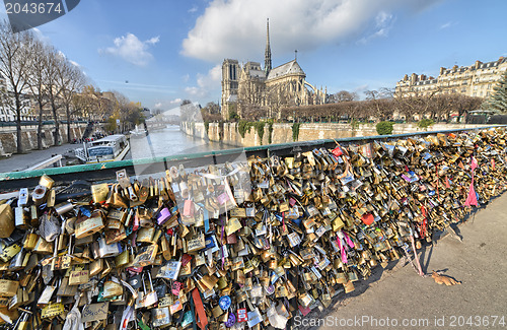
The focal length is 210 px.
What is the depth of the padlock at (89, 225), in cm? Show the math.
Edge pixels: (74, 231), (103, 219)
True span ≈ 23.1 cm
Span in the image = √((103 − 74)² + (231 − 219)²) = 31 px
Distance = focal length × true span ÷ span in the image = 210 × 23.1 ÷ 31 = 156.5 cm
